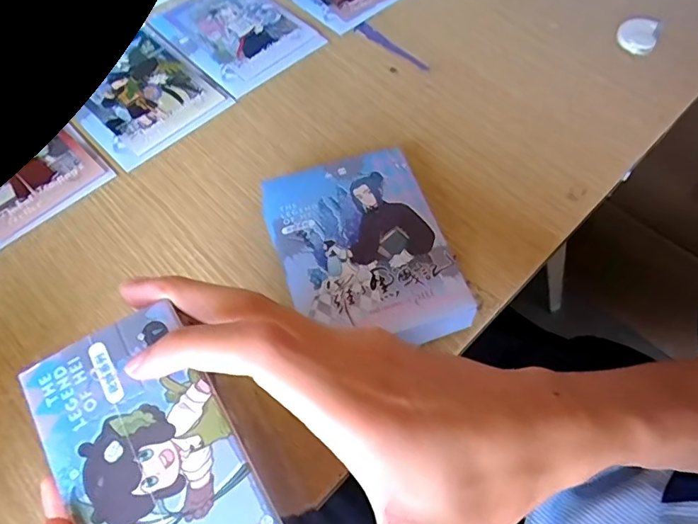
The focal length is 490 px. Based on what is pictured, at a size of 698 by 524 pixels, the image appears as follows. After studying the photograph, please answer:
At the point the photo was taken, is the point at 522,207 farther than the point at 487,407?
Yes

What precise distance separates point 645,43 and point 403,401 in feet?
1.45

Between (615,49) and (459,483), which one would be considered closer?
(459,483)

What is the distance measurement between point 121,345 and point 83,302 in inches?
8.10

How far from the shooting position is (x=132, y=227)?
382mm

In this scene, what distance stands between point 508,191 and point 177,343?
0.985 feet

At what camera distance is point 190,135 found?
42.0cm

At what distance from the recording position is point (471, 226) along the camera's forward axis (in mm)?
371

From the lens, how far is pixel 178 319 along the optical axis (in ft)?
0.61

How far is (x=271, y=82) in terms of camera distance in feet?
1.45

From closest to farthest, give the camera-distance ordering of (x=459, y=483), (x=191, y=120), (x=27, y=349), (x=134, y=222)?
(x=459, y=483), (x=27, y=349), (x=134, y=222), (x=191, y=120)

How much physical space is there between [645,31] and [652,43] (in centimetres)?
1.8

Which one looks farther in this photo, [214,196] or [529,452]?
[214,196]

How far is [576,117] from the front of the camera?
16.19 inches

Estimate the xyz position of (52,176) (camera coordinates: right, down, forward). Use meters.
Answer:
(-0.229, -0.066, 0.399)

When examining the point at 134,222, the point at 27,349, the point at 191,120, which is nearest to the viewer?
the point at 27,349

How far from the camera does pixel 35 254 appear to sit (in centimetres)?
37.4

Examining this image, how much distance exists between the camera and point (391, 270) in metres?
0.32

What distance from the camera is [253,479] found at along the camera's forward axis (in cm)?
16.0

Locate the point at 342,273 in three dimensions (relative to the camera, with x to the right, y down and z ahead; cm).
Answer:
(-0.4, 0.8, 32.5)

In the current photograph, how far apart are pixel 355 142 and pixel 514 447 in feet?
0.96

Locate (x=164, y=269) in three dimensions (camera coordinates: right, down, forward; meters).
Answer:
(-0.132, 0.005, 0.366)
